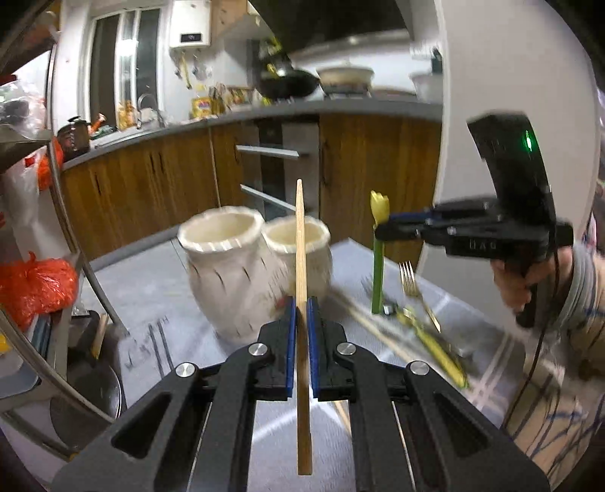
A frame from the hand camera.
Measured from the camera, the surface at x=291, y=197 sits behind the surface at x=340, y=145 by eleven inches.
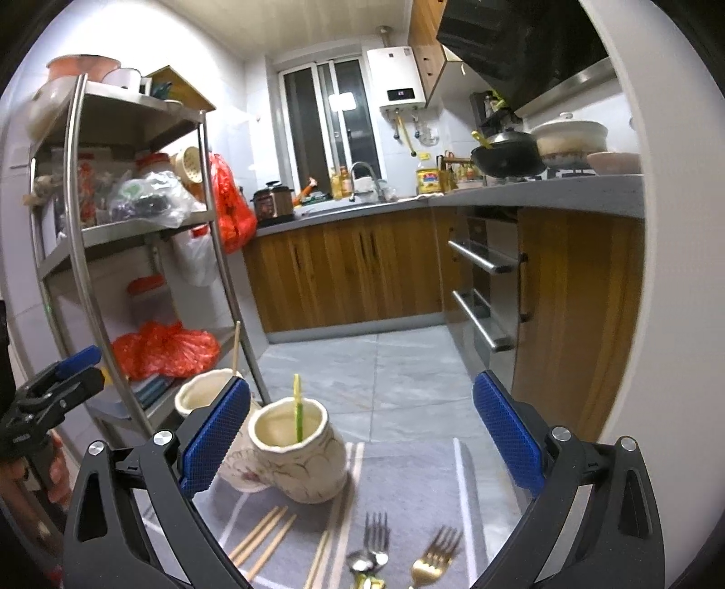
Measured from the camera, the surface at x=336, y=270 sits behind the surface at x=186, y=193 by forty-one inches.
